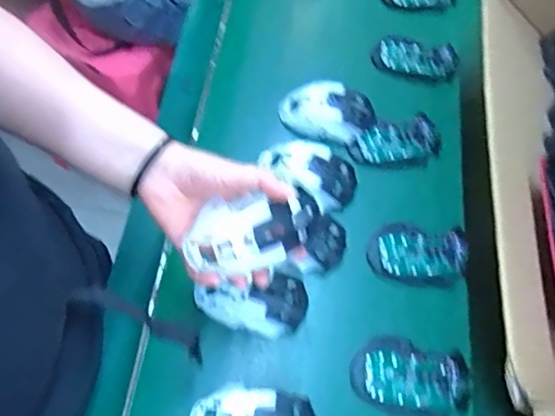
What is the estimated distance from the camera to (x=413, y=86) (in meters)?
0.713

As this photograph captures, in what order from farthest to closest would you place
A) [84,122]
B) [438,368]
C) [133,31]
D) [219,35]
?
[133,31] > [219,35] > [438,368] > [84,122]

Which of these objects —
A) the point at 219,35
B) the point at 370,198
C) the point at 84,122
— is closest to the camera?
the point at 84,122

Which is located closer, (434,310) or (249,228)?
(249,228)

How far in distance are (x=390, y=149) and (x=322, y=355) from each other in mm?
269

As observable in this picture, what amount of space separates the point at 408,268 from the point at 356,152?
15.9 centimetres

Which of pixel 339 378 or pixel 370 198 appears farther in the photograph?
pixel 370 198

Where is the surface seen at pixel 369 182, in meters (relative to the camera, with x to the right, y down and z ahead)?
(0.112, -0.031, 0.625)

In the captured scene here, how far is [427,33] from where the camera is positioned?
0.743 metres

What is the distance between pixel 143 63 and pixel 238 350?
30.38 inches

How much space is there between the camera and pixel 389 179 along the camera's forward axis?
63.3cm

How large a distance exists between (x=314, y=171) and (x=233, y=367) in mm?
237

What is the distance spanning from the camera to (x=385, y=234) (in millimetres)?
582

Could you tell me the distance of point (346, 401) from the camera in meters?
0.510

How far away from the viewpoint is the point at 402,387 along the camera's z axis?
1.654ft

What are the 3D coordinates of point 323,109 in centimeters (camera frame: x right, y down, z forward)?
(5.6, -12.0, 62.3)

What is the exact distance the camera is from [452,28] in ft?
2.418

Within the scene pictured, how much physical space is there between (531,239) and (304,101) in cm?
30.9

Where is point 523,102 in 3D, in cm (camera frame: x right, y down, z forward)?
(31.1, -13.3, 65.3)

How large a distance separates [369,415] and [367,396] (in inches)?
0.78

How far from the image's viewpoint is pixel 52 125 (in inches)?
15.37

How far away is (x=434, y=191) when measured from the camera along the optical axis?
625 millimetres

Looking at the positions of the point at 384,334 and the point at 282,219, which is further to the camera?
the point at 384,334
